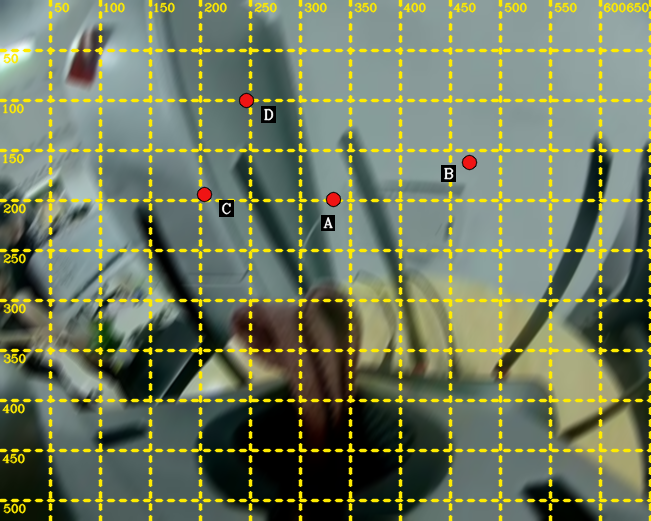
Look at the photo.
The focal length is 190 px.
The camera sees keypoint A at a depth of 580 millimetres.
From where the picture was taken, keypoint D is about 435 millimetres away.
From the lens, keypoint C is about 345 millimetres away.
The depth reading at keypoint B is 358 millimetres.
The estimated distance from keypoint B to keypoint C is 571 millimetres.
